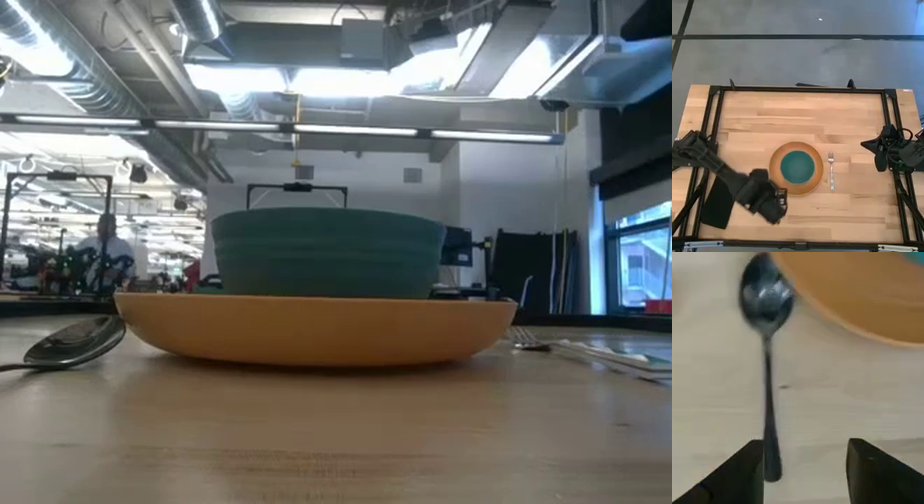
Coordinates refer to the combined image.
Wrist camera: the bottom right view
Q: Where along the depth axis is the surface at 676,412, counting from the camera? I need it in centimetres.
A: The surface at 676,412 sits about 27.1 centimetres away.
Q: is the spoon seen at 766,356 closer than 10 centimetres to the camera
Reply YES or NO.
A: NO
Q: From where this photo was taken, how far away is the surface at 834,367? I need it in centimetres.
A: Close to 28.2 centimetres.
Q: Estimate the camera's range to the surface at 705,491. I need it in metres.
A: 0.065 metres, roughly.
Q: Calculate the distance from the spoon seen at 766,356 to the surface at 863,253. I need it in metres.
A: 0.102 metres
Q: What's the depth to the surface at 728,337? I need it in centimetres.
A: It's roughly 26.6 centimetres from the lens.
